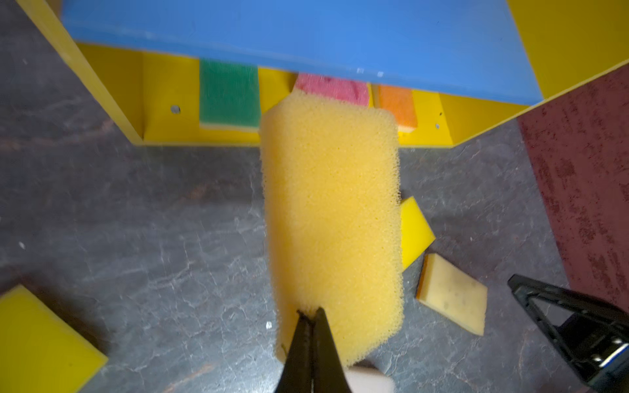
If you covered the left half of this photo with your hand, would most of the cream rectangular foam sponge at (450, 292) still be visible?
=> yes
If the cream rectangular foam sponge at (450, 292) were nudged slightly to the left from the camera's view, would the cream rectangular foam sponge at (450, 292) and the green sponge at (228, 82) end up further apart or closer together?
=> closer together
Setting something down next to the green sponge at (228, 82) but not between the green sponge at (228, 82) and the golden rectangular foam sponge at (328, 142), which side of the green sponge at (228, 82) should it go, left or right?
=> left
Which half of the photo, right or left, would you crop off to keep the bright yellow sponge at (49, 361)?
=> right
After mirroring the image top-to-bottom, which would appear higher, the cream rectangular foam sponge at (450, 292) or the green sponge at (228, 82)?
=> the cream rectangular foam sponge
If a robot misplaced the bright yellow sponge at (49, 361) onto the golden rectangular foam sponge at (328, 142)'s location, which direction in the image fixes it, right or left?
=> left
